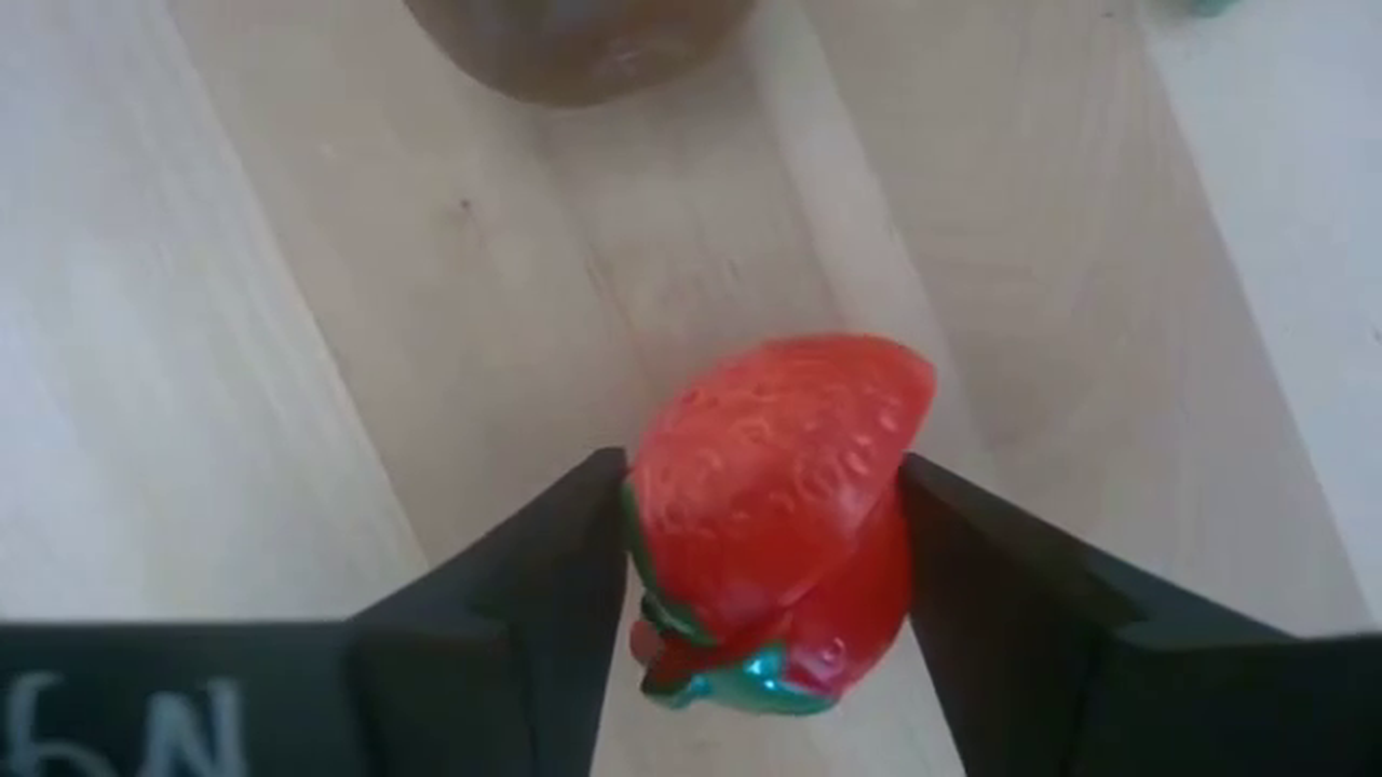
Prompt: gripper aperture needed for the large strawberry? Answer in cm. Round it. Leave out the unit.
Response: 4

Prompt: Give me the depth of the large strawberry. Answer in cm. Round it. Leave out the unit.
Response: 8

